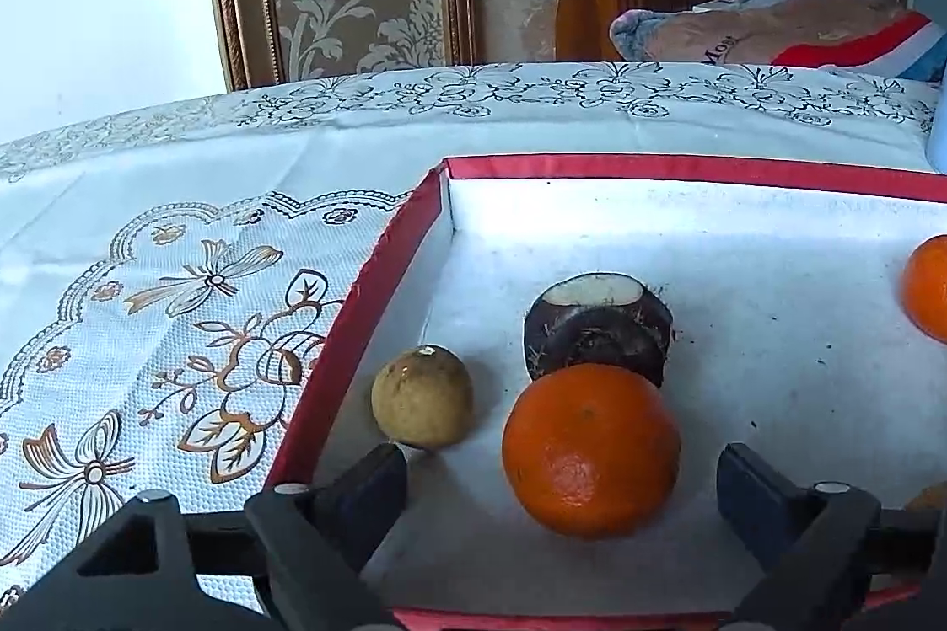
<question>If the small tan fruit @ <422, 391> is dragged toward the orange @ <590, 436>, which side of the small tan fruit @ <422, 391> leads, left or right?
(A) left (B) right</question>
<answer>B</answer>
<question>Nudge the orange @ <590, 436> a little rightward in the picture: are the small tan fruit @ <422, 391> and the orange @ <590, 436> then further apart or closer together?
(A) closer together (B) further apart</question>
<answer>B</answer>
